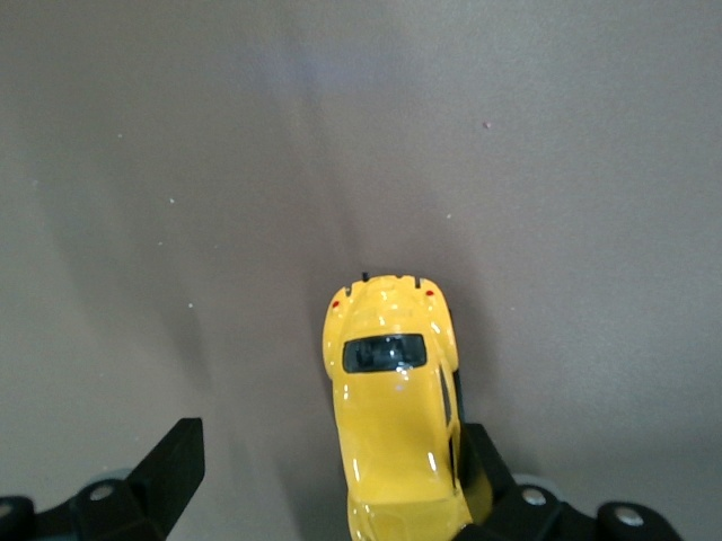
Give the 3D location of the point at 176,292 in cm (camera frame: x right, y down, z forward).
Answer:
(-7.5, 0.8, 17.4)

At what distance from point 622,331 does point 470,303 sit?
53 millimetres

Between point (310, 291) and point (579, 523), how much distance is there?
10.8 centimetres

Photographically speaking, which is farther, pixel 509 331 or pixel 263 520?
pixel 263 520

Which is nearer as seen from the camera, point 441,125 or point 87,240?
point 441,125

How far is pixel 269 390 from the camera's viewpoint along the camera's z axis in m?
0.174

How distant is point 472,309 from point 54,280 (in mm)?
171

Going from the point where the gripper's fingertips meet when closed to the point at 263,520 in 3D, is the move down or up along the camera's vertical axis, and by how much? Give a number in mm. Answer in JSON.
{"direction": "down", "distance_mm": 45}

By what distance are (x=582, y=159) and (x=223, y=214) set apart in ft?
0.423

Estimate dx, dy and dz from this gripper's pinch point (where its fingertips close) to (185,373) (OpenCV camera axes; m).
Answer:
(-0.062, -0.018, 0.015)

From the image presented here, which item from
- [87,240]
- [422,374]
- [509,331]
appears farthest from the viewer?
[87,240]

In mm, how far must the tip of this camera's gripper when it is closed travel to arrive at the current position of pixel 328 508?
40

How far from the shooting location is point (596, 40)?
139 mm

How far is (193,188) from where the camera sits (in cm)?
16.6

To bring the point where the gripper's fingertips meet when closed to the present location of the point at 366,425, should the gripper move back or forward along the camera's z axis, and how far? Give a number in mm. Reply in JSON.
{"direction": "back", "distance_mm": 25}

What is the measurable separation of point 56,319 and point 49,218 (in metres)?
0.043

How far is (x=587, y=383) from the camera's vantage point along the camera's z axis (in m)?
0.155

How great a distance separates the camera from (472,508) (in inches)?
5.04

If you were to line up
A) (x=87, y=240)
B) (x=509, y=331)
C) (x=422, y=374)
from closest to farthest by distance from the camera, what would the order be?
(x=422, y=374) → (x=509, y=331) → (x=87, y=240)

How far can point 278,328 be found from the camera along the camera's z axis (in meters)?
0.170

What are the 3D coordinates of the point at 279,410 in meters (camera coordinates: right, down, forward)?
(-0.034, 0.056, 0.175)

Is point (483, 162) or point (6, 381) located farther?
point (6, 381)

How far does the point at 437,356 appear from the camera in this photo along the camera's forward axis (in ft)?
0.454

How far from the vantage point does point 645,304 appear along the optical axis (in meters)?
0.148

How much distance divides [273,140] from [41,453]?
0.579 feet

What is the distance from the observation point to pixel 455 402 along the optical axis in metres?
0.143

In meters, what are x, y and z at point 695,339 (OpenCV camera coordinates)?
(0.113, 0.023, 0.148)
